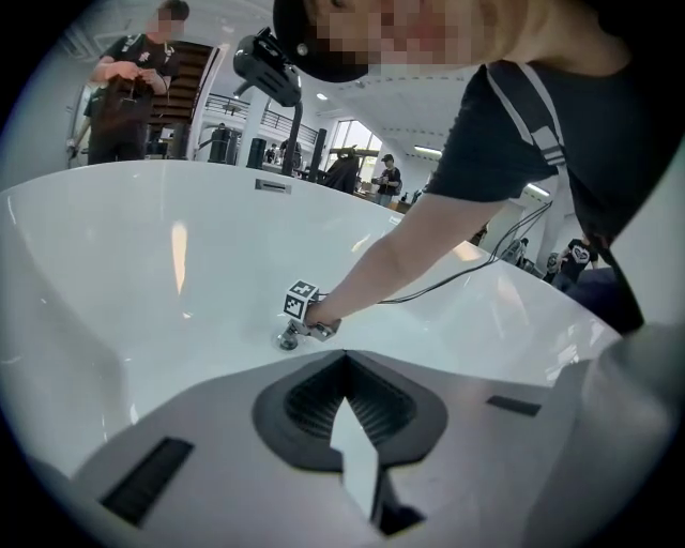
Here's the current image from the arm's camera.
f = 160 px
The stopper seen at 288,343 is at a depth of 48 cm.
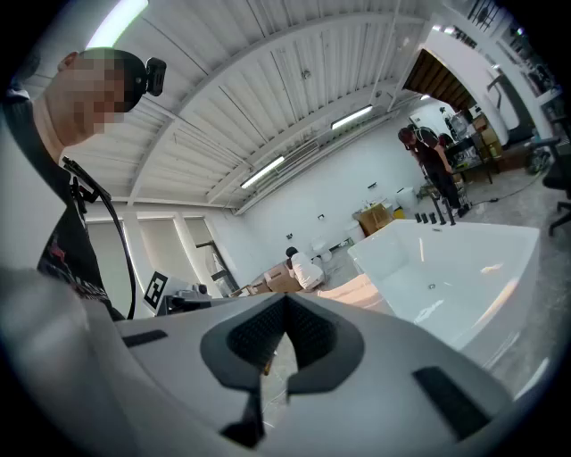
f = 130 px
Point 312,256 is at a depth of 391 cm.
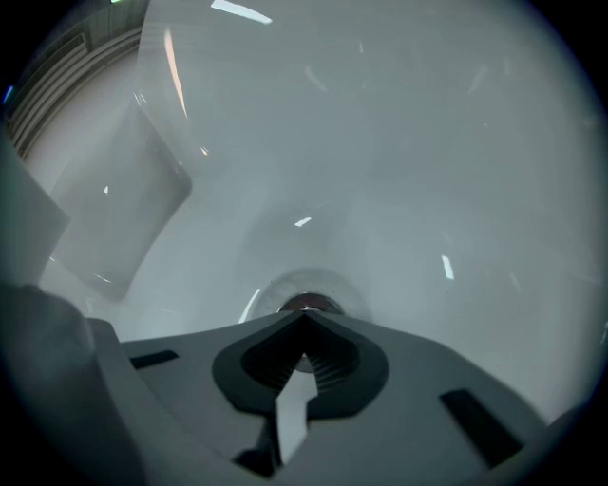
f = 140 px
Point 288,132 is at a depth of 34 cm.
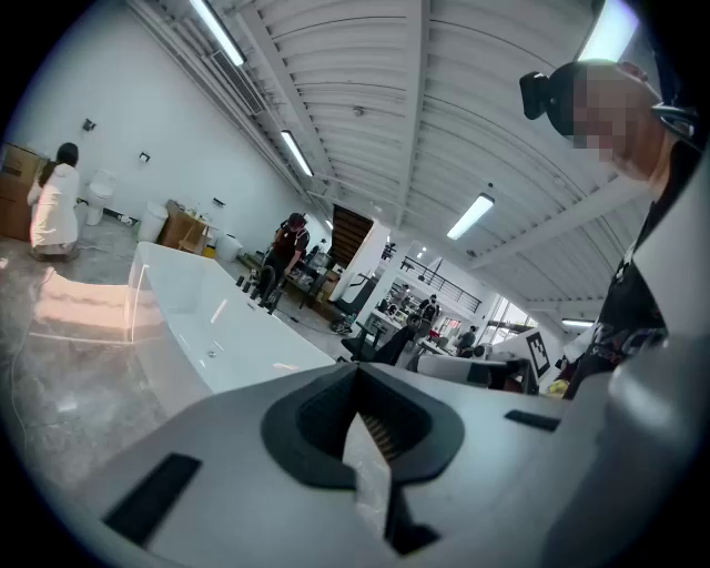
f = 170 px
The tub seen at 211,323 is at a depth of 105 cm.
